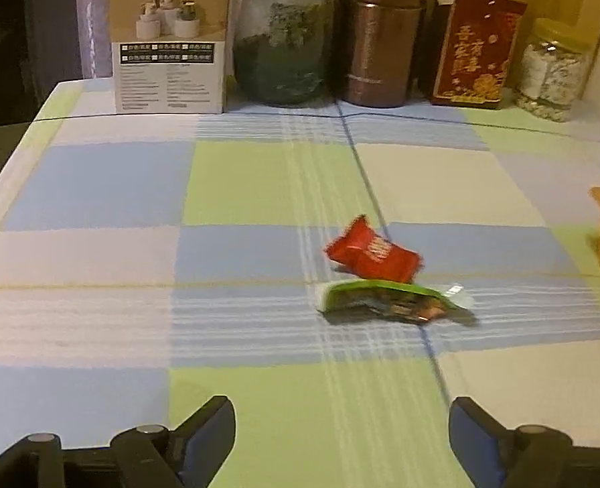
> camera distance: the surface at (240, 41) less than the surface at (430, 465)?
no
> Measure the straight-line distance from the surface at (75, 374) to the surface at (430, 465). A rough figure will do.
23 cm
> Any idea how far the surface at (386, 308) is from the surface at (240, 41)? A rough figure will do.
39 cm
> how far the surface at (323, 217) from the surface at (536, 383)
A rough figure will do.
23 cm
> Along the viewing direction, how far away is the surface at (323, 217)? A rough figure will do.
45 cm
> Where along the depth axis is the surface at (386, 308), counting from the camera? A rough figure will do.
35 cm
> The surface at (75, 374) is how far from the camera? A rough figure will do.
30 cm
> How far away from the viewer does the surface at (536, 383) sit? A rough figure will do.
31 cm
